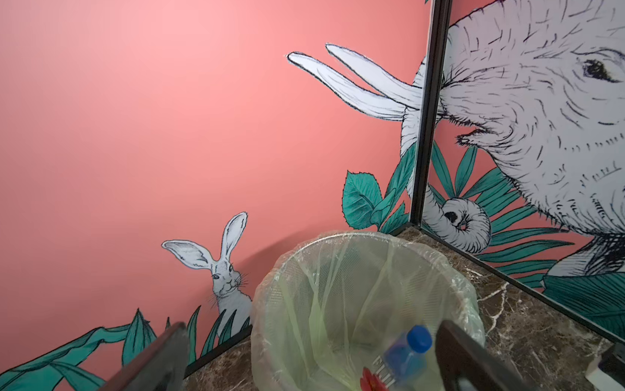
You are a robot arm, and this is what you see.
- depth at pixel (518, 189): 63.4 cm
- deeper of pixel (454, 249) and pixel (221, 266): pixel (454, 249)
- 3D dist pixel (448, 382) to pixel (221, 266): 53.6 cm
- pixel (265, 314) distance from viewpoint: 32.6 cm
- distance from camera to pixel (448, 382): 9.0 cm
- estimated depth of pixel (327, 275): 46.2 cm
